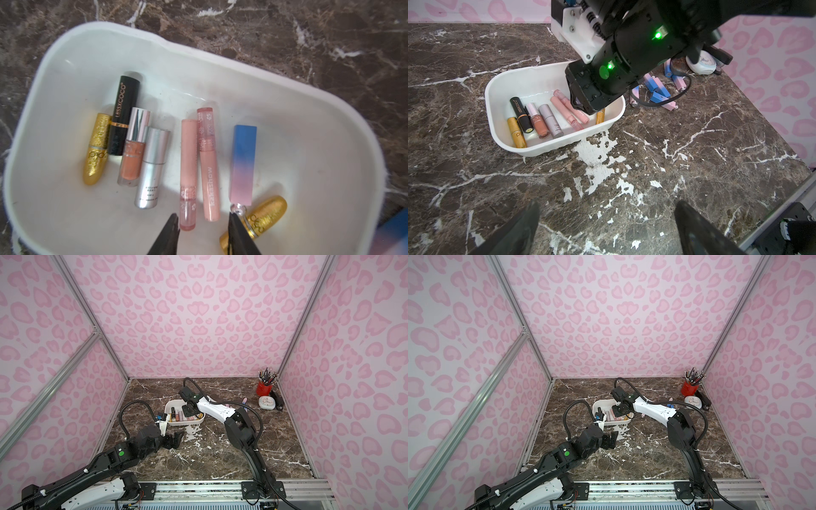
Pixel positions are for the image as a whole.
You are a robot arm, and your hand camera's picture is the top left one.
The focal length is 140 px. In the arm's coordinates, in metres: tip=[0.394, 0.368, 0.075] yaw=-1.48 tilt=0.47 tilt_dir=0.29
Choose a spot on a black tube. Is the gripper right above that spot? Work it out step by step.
Black tube: pixel (125, 110)
Spot straight below the gripper: (208, 182)
Gap right in the image ≈ -0.087 m
Gap up in the image ≈ 0.067 m
Image right, in the arm's axes = (cos(yaw), sin(yaw)) = (cos(-1.48), sin(-1.48)) = (0.091, -0.996)
Image up, in the arm's axes = (-sin(yaw), cos(yaw)) = (0.996, 0.091)
Move = gap right × image right + gap up × image up = -0.087 × (0.091, -0.996) + 0.067 × (0.996, 0.091) = (0.059, 0.093) m
Goal = tip + move = (0.394, 0.368) + (0.059, 0.093) = (0.453, 0.461) m
Distance to move = √(0.059² + 0.093²) = 0.110 m
Lined up (within 0.02 m)? 0.110 ≥ 0.02, so no
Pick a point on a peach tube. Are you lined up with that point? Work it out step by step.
Peach tube: pixel (132, 163)
Spot straight below the gripper: (208, 182)
Gap right in the image ≈ -0.077 m
Gap up in the image ≈ 0.016 m
Image right, in the arm's axes = (cos(yaw), sin(yaw)) = (cos(-1.48), sin(-1.48)) = (0.091, -0.996)
Image up, in the arm's axes = (-sin(yaw), cos(yaw)) = (0.996, 0.091)
Move = gap right × image right + gap up × image up = -0.077 × (0.091, -0.996) + 0.016 × (0.996, 0.091) = (0.009, 0.078) m
Goal = tip + move = (0.394, 0.368) + (0.009, 0.078) = (0.403, 0.446) m
Distance to move = √(0.009² + 0.078²) = 0.079 m
Lined up (within 0.02 m)? 0.079 ≥ 0.02, so no
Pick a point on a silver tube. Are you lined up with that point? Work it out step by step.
Silver tube: pixel (152, 170)
Spot straight below the gripper: (208, 182)
Gap right in the image ≈ -0.055 m
Gap up in the image ≈ 0.011 m
Image right, in the arm's axes = (cos(yaw), sin(yaw)) = (cos(-1.48), sin(-1.48)) = (0.091, -0.996)
Image up, in the arm's axes = (-sin(yaw), cos(yaw)) = (0.996, 0.091)
Move = gap right × image right + gap up × image up = -0.055 × (0.091, -0.996) + 0.011 × (0.996, 0.091) = (0.006, 0.056) m
Goal = tip + move = (0.394, 0.368) + (0.006, 0.056) = (0.400, 0.424) m
Distance to move = √(0.006² + 0.056²) = 0.056 m
Lined up (within 0.02 m)? 0.056 ≥ 0.02, so no
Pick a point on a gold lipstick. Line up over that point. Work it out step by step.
Gold lipstick: pixel (265, 211)
Spot straight below the gripper: (208, 182)
Gap right in the image ≈ 0.054 m
Gap up in the image ≈ -0.023 m
Image right, in the arm's axes = (cos(yaw), sin(yaw)) = (cos(-1.48), sin(-1.48)) = (0.091, -0.996)
Image up, in the arm's axes = (-sin(yaw), cos(yaw)) = (0.996, 0.091)
Move = gap right × image right + gap up × image up = 0.054 × (0.091, -0.996) + (-0.023) × (0.996, 0.091) = (-0.018, -0.056) m
Goal = tip + move = (0.394, 0.368) + (-0.018, -0.056) = (0.376, 0.312) m
Distance to move = √((-0.018)² + (-0.056)²) = 0.059 m
Already lined up (within 0.02 m)? 0.059 ≥ 0.02, so no
